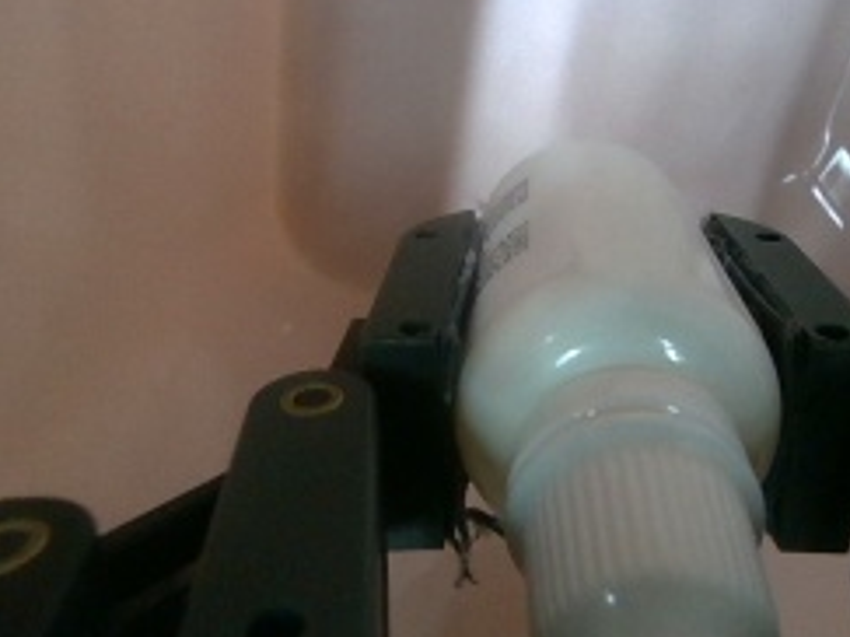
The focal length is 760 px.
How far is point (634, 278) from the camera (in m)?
0.078
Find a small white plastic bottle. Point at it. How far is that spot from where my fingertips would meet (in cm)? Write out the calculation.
Where the fingertips would meet: pixel (572, 303), depth ≈ 11.2 cm
Small white plastic bottle: pixel (620, 407), depth ≈ 6.9 cm
Forward = object depth - fingertip depth = 6.9 - 11.2 = -4.3 cm
Right of the fingertips ≈ 0.1 cm
Down from the fingertips ≈ 0.6 cm
Straight-line distance = √(forward² + right² + down²) = √((-4.3)² + 0.1² + 0.6²) = 4.3 cm
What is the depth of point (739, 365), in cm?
7.6
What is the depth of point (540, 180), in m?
0.100
